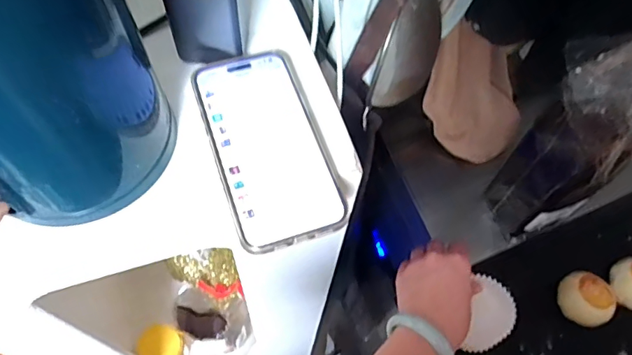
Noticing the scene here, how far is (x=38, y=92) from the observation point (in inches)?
10.66

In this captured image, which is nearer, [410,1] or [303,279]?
[410,1]

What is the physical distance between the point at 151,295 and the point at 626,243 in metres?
0.83

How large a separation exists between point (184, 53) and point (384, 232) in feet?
1.62

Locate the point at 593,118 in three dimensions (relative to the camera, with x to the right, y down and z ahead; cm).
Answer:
(22.9, -4.9, 40.3)

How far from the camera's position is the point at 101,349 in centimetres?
90.5

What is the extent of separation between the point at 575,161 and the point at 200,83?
347mm

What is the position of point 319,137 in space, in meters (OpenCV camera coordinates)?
(0.002, -0.032, 0.381)

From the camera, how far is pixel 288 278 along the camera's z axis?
1.25 metres

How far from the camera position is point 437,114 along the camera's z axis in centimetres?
64.2

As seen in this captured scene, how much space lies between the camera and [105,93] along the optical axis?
0.30 m

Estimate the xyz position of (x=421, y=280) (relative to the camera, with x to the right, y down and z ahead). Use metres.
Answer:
(0.095, 0.093, 0.439)

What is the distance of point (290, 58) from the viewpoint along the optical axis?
420mm

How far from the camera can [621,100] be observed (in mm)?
383

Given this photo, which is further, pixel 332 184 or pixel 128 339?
pixel 128 339

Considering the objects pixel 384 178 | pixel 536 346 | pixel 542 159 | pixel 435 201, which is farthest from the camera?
pixel 384 178

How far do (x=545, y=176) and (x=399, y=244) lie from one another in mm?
303

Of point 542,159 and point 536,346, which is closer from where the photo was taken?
point 542,159

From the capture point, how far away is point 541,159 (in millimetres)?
488

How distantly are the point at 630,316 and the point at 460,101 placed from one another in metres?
0.32

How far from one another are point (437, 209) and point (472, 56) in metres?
0.20

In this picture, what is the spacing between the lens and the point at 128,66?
30.6 cm

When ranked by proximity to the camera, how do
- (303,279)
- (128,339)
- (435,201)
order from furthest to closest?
(303,279)
(128,339)
(435,201)
